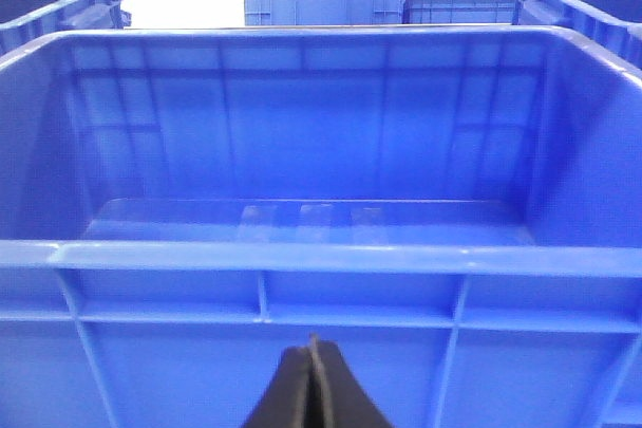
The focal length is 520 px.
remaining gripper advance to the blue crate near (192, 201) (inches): 15.8
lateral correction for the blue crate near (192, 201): left
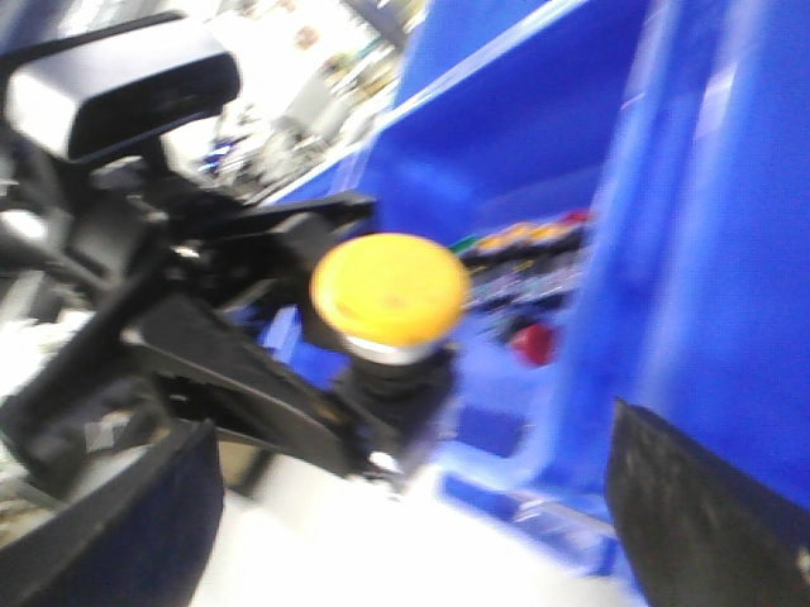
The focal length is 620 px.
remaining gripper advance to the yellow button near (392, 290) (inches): 2.0
